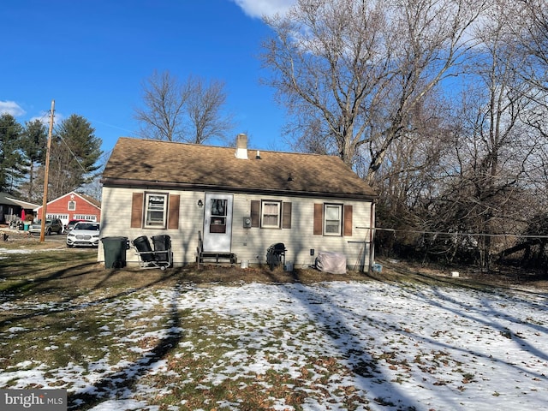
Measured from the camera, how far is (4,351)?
503 cm

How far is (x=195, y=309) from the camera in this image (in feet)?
25.6

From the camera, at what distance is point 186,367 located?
4.82 meters

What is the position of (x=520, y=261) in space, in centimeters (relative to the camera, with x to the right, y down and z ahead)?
(1262, 287, 1861)

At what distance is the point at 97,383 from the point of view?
428cm

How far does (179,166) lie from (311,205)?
17.7 feet

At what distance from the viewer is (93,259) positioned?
45.4 ft

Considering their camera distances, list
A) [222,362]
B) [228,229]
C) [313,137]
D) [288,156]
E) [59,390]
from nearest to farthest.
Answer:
[59,390]
[222,362]
[228,229]
[288,156]
[313,137]

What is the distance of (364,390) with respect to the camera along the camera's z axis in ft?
14.5

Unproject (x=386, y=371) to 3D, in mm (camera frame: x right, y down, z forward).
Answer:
(1581, 2327, 5098)

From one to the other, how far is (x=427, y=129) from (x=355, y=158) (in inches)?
259

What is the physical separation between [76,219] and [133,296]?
39.6 m

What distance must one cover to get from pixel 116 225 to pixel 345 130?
55.8 ft

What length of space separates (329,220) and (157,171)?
686cm

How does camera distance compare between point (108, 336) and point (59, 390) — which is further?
point (108, 336)

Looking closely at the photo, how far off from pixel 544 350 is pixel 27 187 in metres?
65.6

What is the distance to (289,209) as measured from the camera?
14.0 meters

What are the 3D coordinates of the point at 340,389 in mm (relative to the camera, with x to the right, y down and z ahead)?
(808, 2235, 4418)

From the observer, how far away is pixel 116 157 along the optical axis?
13.9m

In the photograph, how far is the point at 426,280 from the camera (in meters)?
14.2

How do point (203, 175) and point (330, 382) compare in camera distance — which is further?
point (203, 175)

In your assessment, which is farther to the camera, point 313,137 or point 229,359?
point 313,137

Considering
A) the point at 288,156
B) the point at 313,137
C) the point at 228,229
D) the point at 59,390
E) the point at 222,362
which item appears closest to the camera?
the point at 59,390
